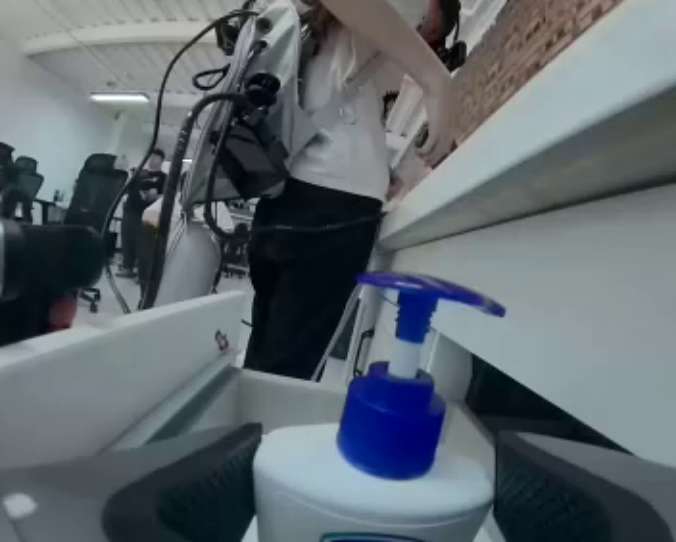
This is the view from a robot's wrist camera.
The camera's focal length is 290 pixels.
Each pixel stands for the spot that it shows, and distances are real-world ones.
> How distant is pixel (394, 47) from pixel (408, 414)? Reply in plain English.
479 millimeters
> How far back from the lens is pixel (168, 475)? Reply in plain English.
The camera is 51 millimeters from pixel (168, 475).
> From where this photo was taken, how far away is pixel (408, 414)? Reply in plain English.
Its depth is about 68 millimeters.
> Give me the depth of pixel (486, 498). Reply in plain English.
Estimated at 61 millimeters.
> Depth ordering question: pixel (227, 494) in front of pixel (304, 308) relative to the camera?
Yes.
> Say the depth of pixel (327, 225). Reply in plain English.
492 millimeters.
